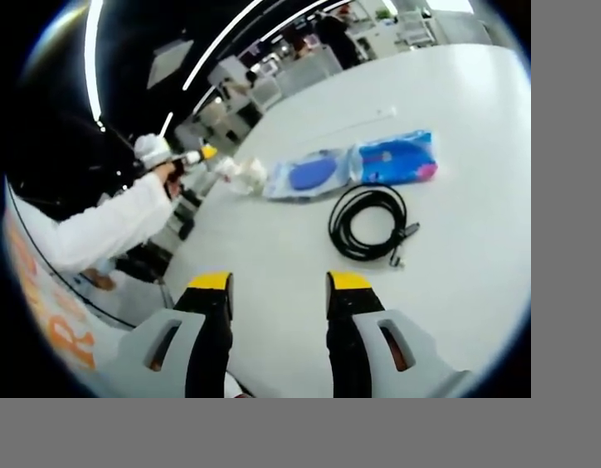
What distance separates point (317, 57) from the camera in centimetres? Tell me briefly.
79.3 cm from the camera.
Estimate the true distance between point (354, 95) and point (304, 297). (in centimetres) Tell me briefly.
56.8 cm or so.
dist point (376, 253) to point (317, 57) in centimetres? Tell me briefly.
Straight line: 108.3 cm.
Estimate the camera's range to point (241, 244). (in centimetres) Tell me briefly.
Roughly 36.5 cm.
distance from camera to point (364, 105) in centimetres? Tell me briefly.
Looks like 39.6 cm.
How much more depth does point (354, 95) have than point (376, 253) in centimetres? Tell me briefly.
I'd say 30.0 cm.
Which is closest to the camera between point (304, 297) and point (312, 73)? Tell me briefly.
Looks like point (304, 297).
